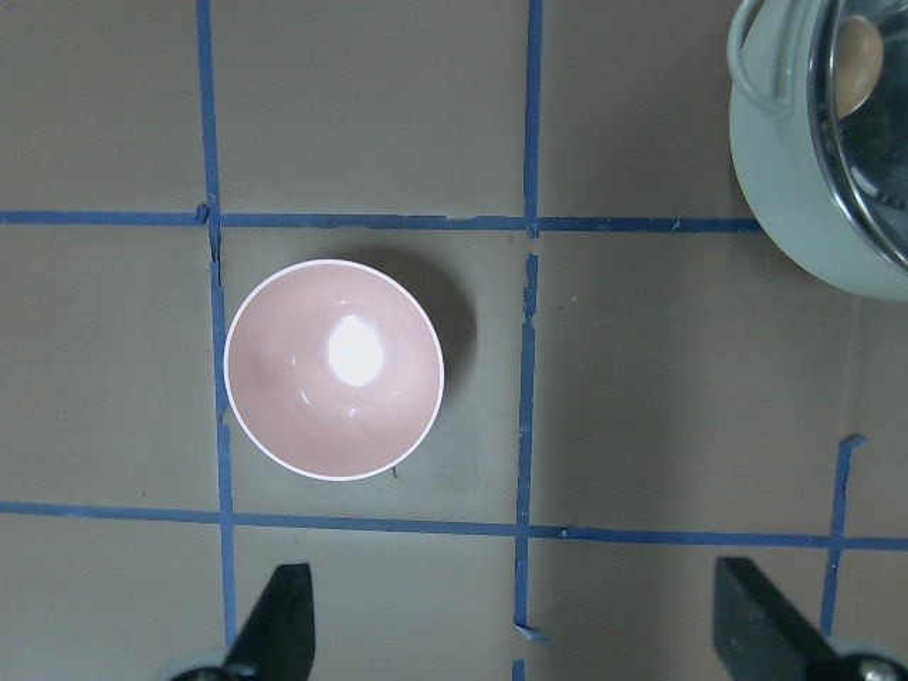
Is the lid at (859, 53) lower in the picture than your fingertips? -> No.
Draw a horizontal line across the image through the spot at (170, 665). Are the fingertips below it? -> No.
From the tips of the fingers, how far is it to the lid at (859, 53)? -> The lid at (859, 53) is 15.0 in away.
